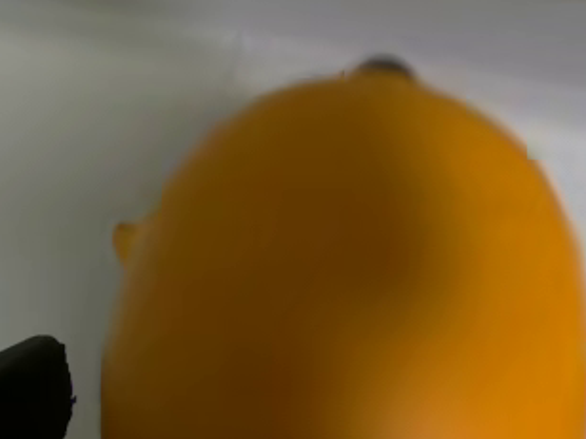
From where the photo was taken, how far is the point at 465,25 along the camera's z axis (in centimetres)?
22.3

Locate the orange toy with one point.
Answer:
(354, 284)

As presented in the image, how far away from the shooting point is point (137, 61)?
22.5cm

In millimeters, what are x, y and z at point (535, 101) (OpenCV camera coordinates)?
(85, -41, 208)

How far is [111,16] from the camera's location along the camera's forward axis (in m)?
0.234

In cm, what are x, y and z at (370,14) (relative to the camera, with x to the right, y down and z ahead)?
(2.9, -7.7, 22.7)

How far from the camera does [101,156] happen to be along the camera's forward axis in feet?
0.691

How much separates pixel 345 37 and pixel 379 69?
0.019 meters

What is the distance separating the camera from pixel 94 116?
0.711 feet

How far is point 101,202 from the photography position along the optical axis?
0.203 m

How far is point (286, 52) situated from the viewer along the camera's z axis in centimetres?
22.3

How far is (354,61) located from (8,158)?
12.3 cm

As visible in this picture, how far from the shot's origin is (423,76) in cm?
21.5
